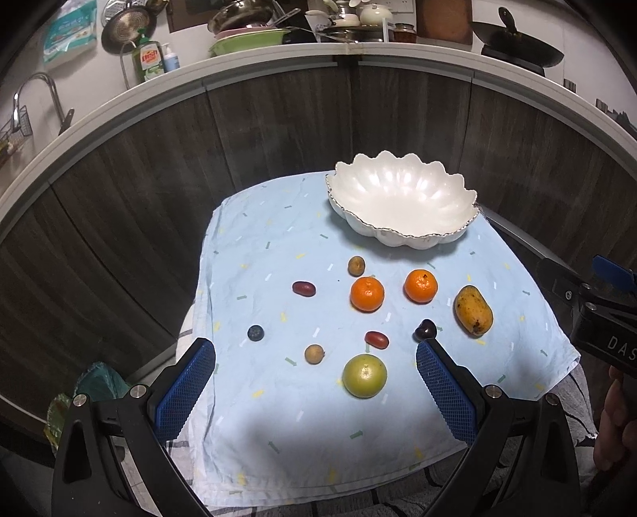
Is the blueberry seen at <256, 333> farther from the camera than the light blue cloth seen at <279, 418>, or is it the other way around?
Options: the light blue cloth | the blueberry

the blueberry

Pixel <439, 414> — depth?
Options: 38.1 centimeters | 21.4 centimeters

21.4 centimeters

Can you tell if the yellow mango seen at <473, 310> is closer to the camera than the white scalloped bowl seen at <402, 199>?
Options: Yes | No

Yes

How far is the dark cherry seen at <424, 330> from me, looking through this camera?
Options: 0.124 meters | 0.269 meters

0.269 meters

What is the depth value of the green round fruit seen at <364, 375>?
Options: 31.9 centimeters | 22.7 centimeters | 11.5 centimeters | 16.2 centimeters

22.7 centimeters

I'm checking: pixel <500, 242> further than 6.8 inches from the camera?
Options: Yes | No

Yes

